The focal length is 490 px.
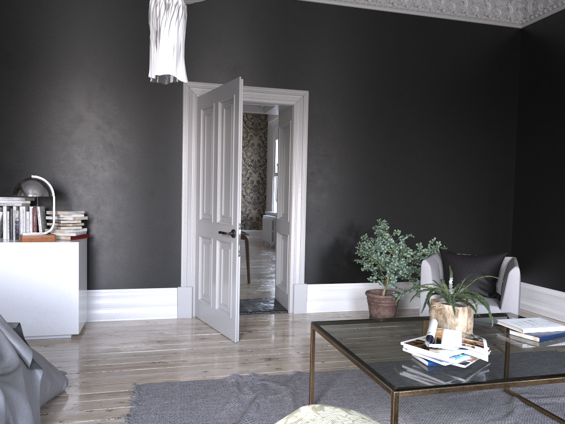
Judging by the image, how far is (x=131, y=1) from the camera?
502 cm

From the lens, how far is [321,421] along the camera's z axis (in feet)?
2.71

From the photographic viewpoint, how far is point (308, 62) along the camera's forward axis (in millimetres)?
5522

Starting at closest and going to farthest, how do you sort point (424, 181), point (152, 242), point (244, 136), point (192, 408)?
point (192, 408) → point (152, 242) → point (424, 181) → point (244, 136)

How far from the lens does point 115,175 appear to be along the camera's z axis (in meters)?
5.07

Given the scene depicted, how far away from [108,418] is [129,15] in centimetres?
395

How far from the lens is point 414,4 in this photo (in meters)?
5.75

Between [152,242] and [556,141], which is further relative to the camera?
[556,141]

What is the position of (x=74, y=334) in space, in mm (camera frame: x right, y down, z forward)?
(-1946, 1058, 4583)

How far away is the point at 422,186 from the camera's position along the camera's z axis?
5.96 meters

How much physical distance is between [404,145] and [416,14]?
1.55 meters

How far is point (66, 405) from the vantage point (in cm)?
305

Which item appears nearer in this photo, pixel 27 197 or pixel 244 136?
pixel 27 197

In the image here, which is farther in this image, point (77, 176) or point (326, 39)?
point (326, 39)

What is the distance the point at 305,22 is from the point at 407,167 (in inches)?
80.5

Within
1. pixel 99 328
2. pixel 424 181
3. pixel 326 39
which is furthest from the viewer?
pixel 424 181

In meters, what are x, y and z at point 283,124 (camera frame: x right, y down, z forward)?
(0.02, -1.17, 5.90)

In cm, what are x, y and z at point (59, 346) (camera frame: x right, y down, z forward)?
(-192, 108, 421)

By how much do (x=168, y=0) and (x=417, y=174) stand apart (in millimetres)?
4345

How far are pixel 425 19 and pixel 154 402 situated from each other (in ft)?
16.9

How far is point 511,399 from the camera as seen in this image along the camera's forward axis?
3.25 metres

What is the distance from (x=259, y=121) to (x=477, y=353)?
1296 cm

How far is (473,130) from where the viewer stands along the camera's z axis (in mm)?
6101
